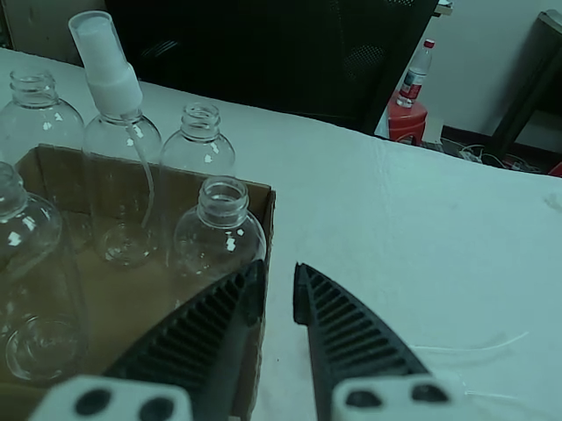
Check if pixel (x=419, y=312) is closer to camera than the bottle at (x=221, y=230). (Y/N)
N

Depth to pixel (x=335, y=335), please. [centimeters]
9.9cm

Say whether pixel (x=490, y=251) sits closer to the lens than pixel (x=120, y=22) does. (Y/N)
Y

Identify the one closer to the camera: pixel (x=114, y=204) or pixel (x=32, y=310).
pixel (x=32, y=310)

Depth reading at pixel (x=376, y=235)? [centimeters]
32.5cm

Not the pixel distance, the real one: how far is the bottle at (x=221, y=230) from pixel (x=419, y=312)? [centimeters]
17.8cm

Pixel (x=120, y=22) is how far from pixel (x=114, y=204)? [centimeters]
46.8cm

